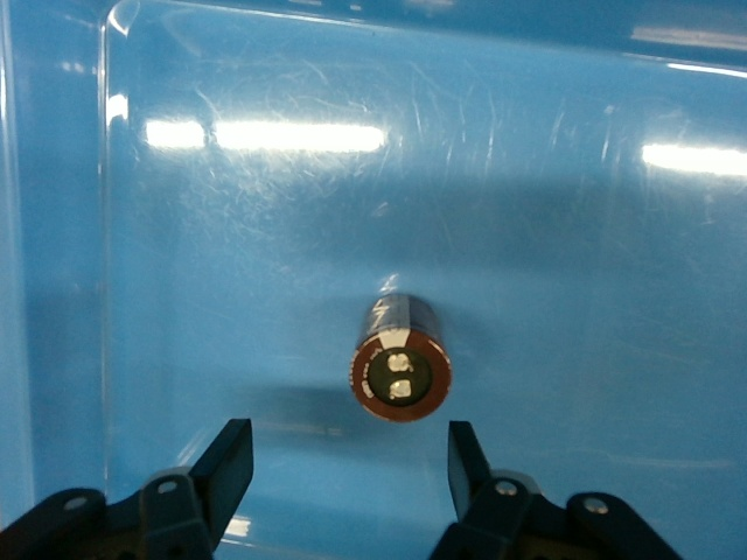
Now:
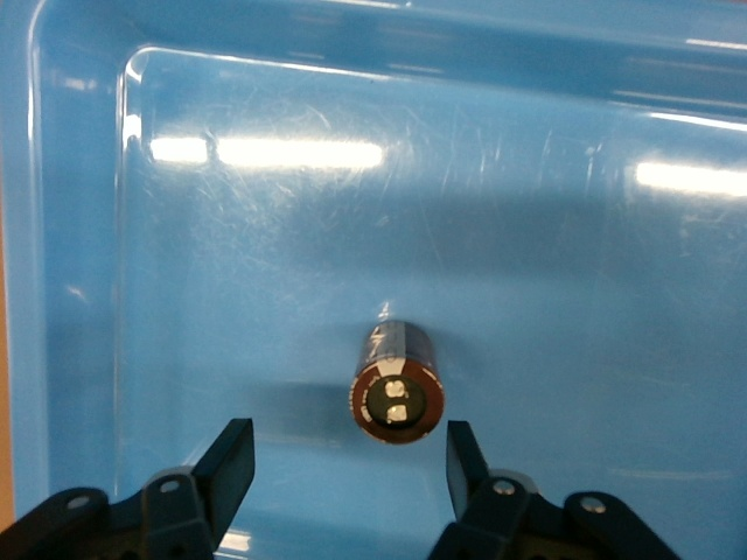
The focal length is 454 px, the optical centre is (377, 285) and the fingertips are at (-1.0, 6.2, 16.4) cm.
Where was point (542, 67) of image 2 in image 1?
[560, 12]
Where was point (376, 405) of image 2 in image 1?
[378, 380]
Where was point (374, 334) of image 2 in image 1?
[376, 307]
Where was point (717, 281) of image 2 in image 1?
[743, 250]
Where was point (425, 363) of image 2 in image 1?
[431, 335]
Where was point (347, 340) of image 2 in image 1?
[347, 314]
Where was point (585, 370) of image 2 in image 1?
[595, 348]
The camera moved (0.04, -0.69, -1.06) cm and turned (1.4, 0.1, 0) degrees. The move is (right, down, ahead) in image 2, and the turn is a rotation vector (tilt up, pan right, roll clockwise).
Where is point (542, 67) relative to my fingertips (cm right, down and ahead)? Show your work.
In image 1: (560, 12)
Lens distortion: small
Without the rotation = (560, 12) rotated by (-1.4, -0.1, 0) degrees = (556, 27)
Parallax in y = 27 − 67 = -40 px
Pixels from centre = 27 − 285 = -258 px
Depth = (focal length × move down − pixels from centre × move ahead) / parallax = (454 × (-0.69) − (-258) × (-1.06)) / (-40) = (-313.26 − 273.48) / (-40) = -586.74 / (-40) = 14.7 cm
Right of the camera = (x − centre x) × depth / focal length = (542 − 377) × 14.7 / 454 = 5.3 cm
Down from the camera = (y − centre y) × depth / focal length = (67 − 285) × 14.7 / 454 = -7.1 cm
From the fingertips = (right, down, depth) − fingertips = (5.3, -7.1, 14.7) − (-1.0, 6.2, 16.4) = (6.3, -13.3, -1.7) cm
Would closing now pinch that exact spot? no
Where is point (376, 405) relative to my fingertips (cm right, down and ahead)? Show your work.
In image 1: (378, 380)
Lens distortion: small
Without the rotation = (378, 380) rotated by (-1.4, -0.1, 0) degrees = (377, 392)
Parallax in y = 392 − 405 = -13 px
Pixels from centre = 392 − 285 = 107 px
Depth = (focal length × move down − pixels from centre × move ahead) / parallax = (454 × (-0.69) − 107 × (-1.06)) / (-13) = (-313.26 − (-113.42)) / (-13) = -199.84 / (-13) = 15.4 cm
Right of the camera = (x − centre x) × depth / focal length = (376 − 377) × 15.4 / 454 = 0.0 cm
Down from the camera = (y − centre y) × depth / focal length = (405 − 285) × 15.4 / 454 = 4.1 cm
From the fingertips = (right, down, depth) − fingertips = (0.0, 4.1, 15.4) − (-1.0, 6.2, 16.4) = (1.0, -2.1, -1.0) cm
Would closing now pinch that exact spot? no
